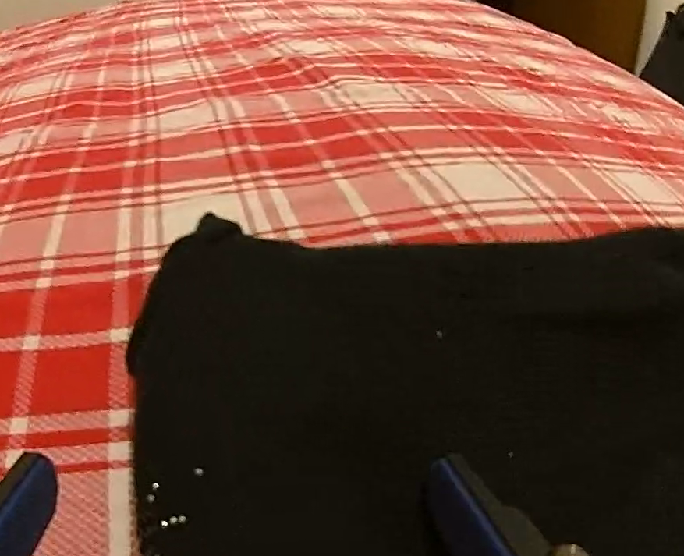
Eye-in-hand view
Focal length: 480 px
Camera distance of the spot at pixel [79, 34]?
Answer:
Approximately 28.2 in
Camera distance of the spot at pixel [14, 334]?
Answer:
Approximately 6.5 in
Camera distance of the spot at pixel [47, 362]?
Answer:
Approximately 6.2 in
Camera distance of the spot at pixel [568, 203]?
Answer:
Approximately 11.5 in
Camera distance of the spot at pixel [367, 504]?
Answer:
Approximately 4.5 in
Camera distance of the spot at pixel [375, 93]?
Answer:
Approximately 16.4 in
